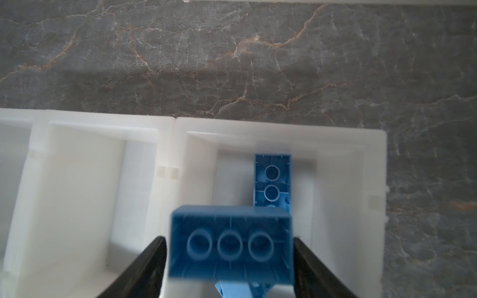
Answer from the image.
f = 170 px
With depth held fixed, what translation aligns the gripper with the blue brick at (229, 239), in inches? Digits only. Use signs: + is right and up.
[+0.1, +0.9]
